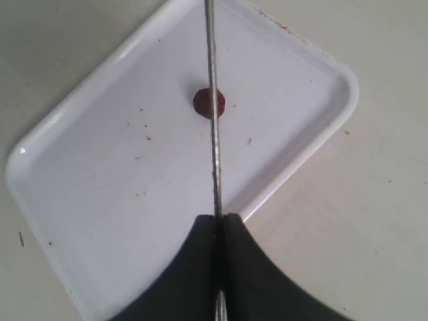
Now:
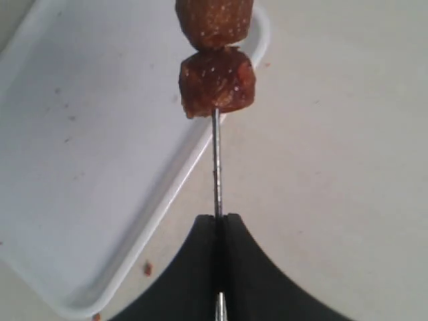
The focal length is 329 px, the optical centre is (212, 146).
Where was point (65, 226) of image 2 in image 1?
[119, 238]
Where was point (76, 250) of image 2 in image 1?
[125, 264]
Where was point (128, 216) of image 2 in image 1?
[181, 244]
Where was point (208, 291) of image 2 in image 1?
on the gripper
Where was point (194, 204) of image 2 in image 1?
hidden
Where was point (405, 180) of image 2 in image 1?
out of view
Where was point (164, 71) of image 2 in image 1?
[245, 115]
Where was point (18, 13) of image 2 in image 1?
[120, 34]
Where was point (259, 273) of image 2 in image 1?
on the gripper
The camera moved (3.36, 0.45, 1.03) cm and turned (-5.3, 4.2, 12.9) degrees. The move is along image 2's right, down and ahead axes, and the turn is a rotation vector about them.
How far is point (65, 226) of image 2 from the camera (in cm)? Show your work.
Same point in image 1: (119, 238)
Lens distortion: small
With the camera's turn undone = (119, 238) rotated by (5.3, -4.2, -12.9) degrees = (115, 229)
Disparity in x = 115 - 65 = 50 px
Pixels from centre = 115 - 212 = -97 px
Depth = (focal length × move right - pixels from centre × move ahead) / disparity = (329 × 3.36 - (-97) × 1.03) / 50 = (1105.44 - (-99.91)) / 50 = 1205.35 / 50 = 24.1 cm
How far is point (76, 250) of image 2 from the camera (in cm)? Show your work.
Same point in image 1: (125, 264)
Lens distortion: small
With the camera's turn undone = (125, 264) rotated by (5.3, -4.2, -12.9) degrees = (127, 251)
Disparity in x = 127 - 76 = 51 px
Pixels from centre = 127 - 212 = -85 px
Depth = (focal length × move right - pixels from centre × move ahead) / disparity = (329 × 3.36 - (-85) × 1.03) / 51 = (1105.44 - (-87.55)) / 51 = 1192.99 / 51 = 23.4 cm
